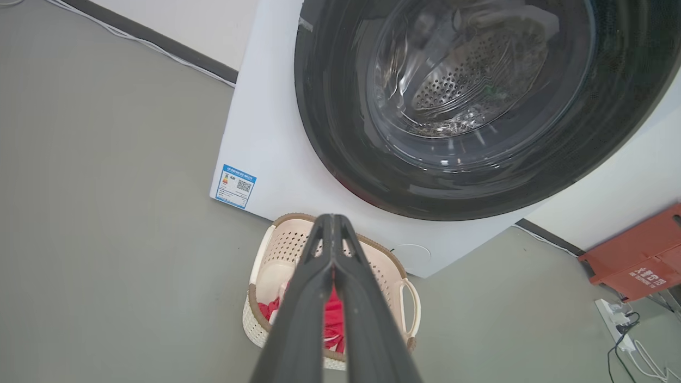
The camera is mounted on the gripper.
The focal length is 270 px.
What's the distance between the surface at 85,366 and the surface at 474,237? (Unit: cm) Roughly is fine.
74cm
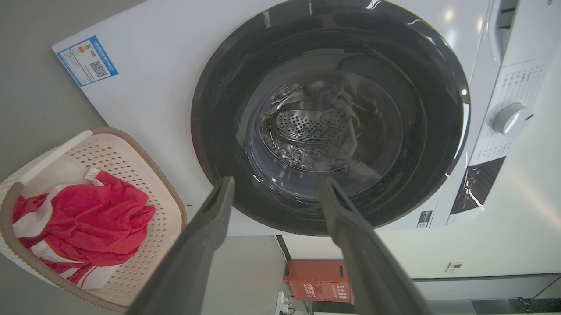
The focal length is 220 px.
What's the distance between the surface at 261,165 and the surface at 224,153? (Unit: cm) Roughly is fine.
9cm
